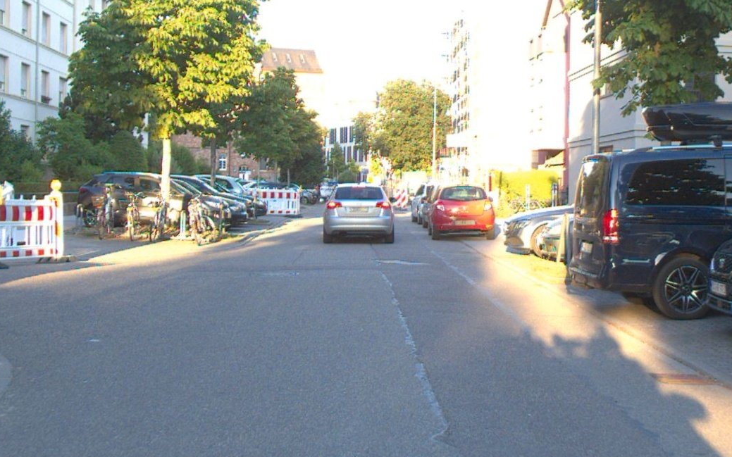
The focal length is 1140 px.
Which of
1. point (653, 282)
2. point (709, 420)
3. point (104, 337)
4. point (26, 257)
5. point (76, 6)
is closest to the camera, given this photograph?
point (709, 420)

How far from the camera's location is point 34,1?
60.0 metres

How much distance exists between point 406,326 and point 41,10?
53.4 metres

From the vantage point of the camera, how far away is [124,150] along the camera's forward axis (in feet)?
200

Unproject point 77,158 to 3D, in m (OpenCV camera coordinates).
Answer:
(-13.30, -3.13, 53.69)

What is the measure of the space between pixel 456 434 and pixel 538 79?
214 ft

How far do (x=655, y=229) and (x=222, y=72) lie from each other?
17.3 metres

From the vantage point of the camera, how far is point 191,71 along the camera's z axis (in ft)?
94.3

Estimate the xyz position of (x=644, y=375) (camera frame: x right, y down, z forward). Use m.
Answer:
(2.35, 1.19, 9.50)

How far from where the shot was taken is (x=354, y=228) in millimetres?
26941

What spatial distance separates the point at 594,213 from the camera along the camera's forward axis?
44.2 feet

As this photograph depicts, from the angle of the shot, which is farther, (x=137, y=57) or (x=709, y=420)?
(x=137, y=57)

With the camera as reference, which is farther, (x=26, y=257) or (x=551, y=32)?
(x=551, y=32)

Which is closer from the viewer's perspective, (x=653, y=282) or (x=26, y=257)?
(x=653, y=282)

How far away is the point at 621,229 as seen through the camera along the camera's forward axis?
12797mm

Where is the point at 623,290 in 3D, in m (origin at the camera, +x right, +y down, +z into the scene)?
(2.94, 0.68, 12.91)

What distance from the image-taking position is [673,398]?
27.5 ft

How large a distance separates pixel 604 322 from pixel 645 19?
669 centimetres

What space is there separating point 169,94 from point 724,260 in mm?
19441

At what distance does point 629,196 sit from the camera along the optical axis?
42.2 ft

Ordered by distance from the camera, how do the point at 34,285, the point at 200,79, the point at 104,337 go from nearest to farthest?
the point at 104,337 < the point at 34,285 < the point at 200,79

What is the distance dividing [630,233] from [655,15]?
648 cm

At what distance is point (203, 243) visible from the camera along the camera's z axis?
2714 centimetres
